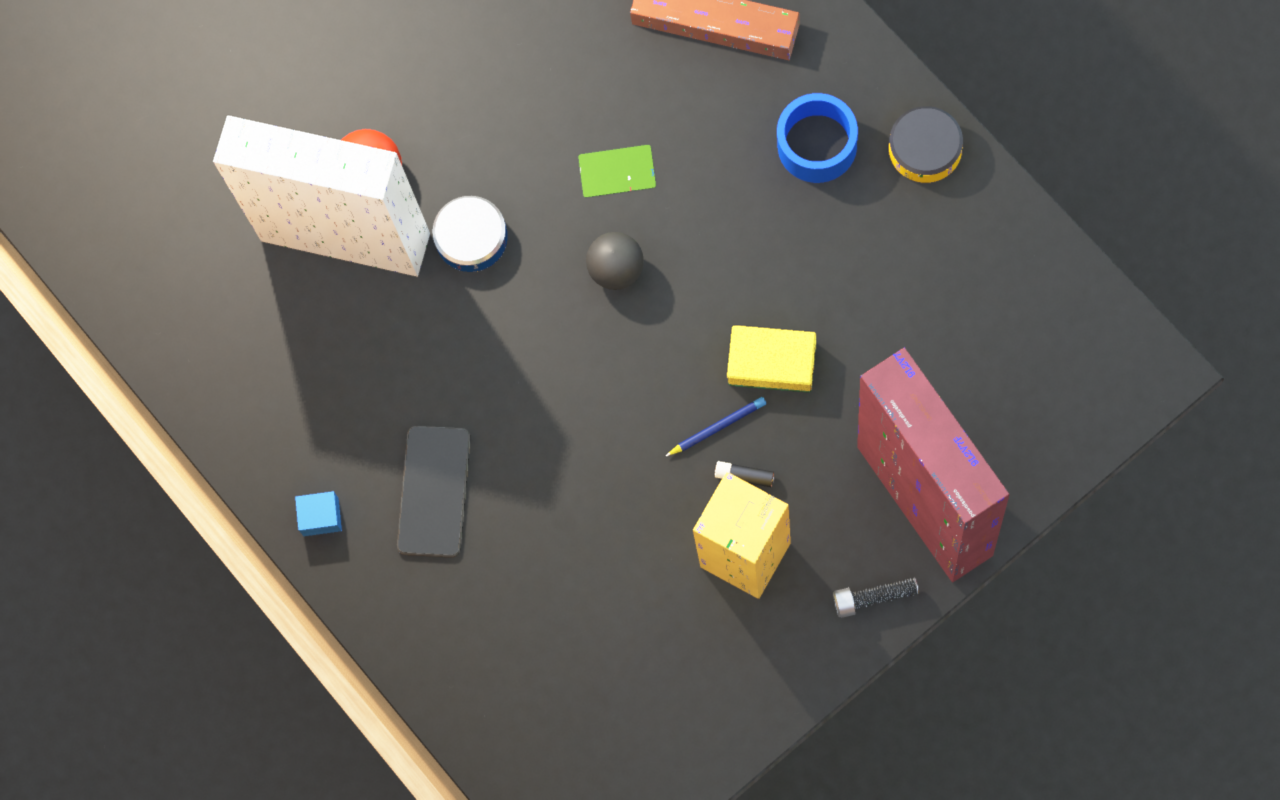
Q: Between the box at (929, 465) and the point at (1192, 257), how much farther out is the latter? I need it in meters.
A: Roughly 1.26 metres.
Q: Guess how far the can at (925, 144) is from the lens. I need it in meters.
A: Roughly 3.28 metres.
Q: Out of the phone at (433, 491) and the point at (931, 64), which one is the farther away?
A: The point at (931, 64).
